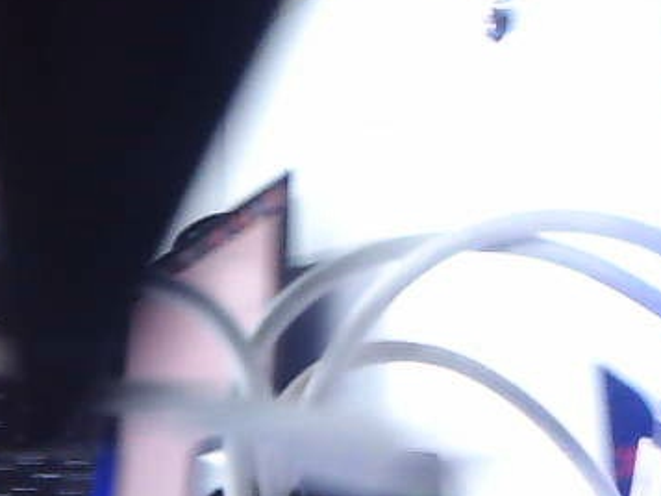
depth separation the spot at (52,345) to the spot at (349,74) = 0.433 meters.
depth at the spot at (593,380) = 0.329 meters.
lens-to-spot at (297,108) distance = 0.561 meters.
